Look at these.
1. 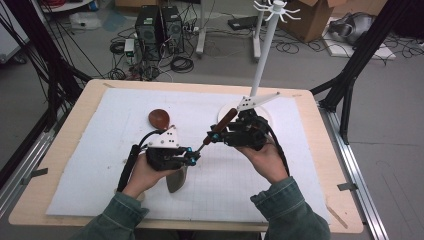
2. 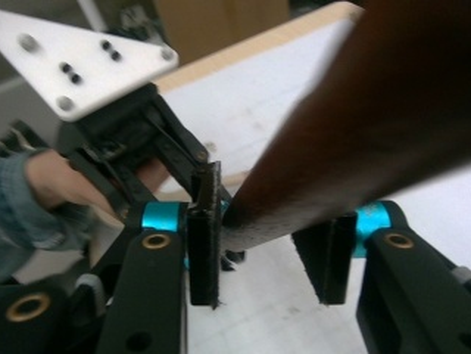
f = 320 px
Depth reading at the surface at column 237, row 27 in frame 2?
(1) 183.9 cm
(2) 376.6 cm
1
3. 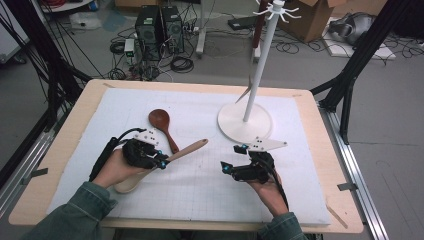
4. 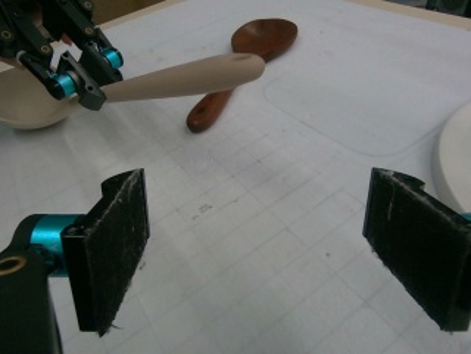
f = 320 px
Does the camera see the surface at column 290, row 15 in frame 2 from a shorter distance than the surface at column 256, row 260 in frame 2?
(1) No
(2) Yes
1
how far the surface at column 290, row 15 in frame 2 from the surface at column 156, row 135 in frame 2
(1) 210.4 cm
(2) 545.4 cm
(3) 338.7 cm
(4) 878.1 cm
1
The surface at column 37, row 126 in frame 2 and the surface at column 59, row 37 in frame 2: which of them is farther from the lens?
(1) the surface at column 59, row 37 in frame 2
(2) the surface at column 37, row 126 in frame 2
2
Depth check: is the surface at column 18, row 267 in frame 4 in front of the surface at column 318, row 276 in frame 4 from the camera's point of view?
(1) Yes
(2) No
1
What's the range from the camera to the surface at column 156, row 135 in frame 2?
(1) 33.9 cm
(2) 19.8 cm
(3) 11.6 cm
2
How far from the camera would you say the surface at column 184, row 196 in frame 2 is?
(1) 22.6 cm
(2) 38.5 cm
2
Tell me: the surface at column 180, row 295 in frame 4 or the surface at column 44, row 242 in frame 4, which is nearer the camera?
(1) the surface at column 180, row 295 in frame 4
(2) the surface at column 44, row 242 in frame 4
2
